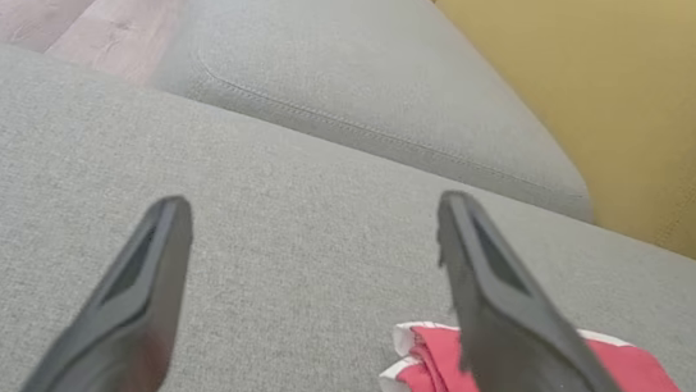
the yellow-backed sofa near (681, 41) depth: 81 centimetres.
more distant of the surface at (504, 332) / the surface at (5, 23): The surface at (5, 23).
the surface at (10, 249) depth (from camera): 28 centimetres.
